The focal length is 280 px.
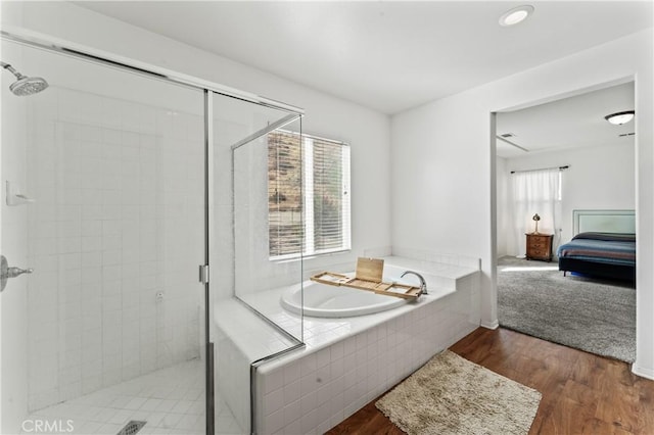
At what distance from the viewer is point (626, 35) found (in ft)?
6.65

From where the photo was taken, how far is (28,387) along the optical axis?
4.56ft

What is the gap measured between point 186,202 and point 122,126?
60 cm

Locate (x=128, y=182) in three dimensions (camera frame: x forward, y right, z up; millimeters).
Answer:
(1649, -1166, 207)

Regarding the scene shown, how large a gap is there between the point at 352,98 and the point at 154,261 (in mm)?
2521

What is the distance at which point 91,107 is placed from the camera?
1584 millimetres

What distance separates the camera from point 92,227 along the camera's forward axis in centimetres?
157

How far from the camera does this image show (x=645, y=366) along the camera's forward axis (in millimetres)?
1984

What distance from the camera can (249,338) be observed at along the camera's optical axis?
65.4 inches

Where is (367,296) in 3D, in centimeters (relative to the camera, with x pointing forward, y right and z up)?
(280, 40, -79)

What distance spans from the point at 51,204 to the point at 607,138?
308 inches

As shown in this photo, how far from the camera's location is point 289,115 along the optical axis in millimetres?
1854

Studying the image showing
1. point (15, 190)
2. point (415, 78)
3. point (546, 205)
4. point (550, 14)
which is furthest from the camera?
point (546, 205)

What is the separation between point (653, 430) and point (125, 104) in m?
3.49

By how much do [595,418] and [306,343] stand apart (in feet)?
5.68

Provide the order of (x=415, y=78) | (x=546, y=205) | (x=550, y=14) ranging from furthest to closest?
(x=546, y=205) > (x=415, y=78) > (x=550, y=14)

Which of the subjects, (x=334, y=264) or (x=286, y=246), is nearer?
(x=286, y=246)

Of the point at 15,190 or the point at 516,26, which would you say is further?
the point at 516,26

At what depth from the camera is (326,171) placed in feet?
9.98

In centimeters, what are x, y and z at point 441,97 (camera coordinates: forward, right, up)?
(316, 129, 135)

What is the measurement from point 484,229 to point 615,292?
277 cm

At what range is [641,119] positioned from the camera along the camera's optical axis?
1957mm
